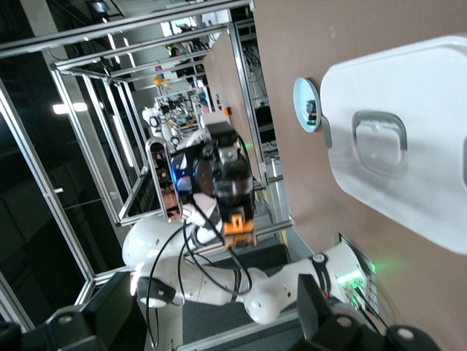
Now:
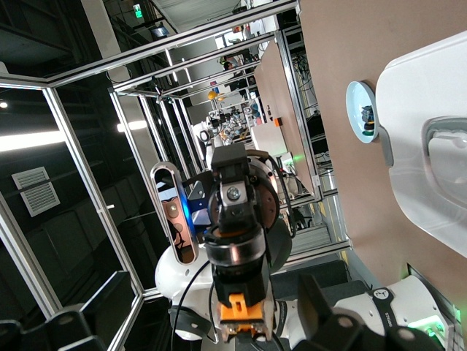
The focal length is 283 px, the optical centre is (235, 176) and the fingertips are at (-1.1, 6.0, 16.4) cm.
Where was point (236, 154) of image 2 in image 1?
[227, 128]
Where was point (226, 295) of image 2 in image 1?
[229, 217]
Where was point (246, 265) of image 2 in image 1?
[242, 197]
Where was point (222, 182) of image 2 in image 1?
[220, 146]
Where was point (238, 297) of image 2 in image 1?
[238, 216]
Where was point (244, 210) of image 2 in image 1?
[238, 164]
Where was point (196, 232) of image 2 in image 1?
[180, 195]
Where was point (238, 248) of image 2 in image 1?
[237, 185]
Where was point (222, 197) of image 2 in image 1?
[220, 156]
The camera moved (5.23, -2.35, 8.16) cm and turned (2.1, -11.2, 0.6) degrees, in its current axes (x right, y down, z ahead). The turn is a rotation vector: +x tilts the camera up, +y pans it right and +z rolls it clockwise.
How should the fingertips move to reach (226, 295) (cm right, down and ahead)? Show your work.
Match in image 1: (229, 217)
Lens distortion: small
Corrected for the turn = (229, 217) rotated by (-2.1, 11.2, -0.6) degrees = (285, 228)
Shift in y = 228 - 295 = -67 px
Pixels from centre = 228 - 176 = 52 px
Depth = (focal length * move down - pixels from centre * move ahead) / shift = (283 * (-2.35) - 52 * 8.16) / (-67) = (-665.05 - 424.32) / (-67) = -1089.37 / (-67) = 16.3 cm
Right of the camera = (x - centre x) * depth / focal length = (226 - 235) * 16.3 / 283 = -0.5 cm
Down from the camera = (y - centre y) * depth / focal length = (295 - 176) * 16.3 / 283 = 6.9 cm
From the fingertips = (right, down, depth) - fingertips = (-0.5, 6.9, 16.3) - (-1.1, 6.0, 16.4) = (0.6, 0.9, -0.1) cm
Between the fingers? yes
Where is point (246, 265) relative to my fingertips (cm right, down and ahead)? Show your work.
Match in image 1: (242, 197)
Lens distortion: small
Corrected for the turn = (242, 197) rotated by (-2.1, 11.2, -0.6) degrees = (299, 208)
Shift in y = 208 - 265 = -57 px
Pixels from centre = 208 - 176 = 32 px
Depth = (focal length * move down - pixels from centre * move ahead) / shift = (283 * (-2.35) - 32 * 8.16) / (-57) = (-665.05 - 261.12) / (-57) = -926.17 / (-57) = 16.2 cm
Right of the camera = (x - centre x) * depth / focal length = (246 - 235) * 16.2 / 283 = 0.6 cm
Down from the camera = (y - centre y) * depth / focal length = (265 - 176) * 16.2 / 283 = 5.1 cm
From the fingertips = (right, down, depth) - fingertips = (0.6, 5.1, 16.2) - (-1.1, 6.0, 16.4) = (1.7, -0.9, -0.2) cm
Between the fingers? yes
